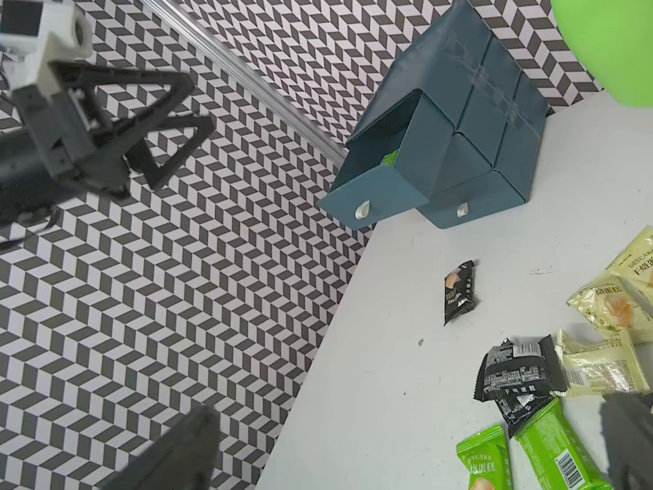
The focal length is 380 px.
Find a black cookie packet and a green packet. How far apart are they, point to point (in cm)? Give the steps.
Black cookie packet: pixel (521, 368), depth ≈ 36.6 cm
Green packet: pixel (482, 452), depth ≈ 36.0 cm
Offset in the image plane ≈ 8.1 cm
Depth offset = 36.6 − 36.0 = 0.6 cm
Distance = √(offset in the image plane² + depth offset²) = √(8.1² + 0.6²) = 8.1 cm
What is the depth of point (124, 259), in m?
0.71
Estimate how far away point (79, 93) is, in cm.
27.4
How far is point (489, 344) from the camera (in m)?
0.44
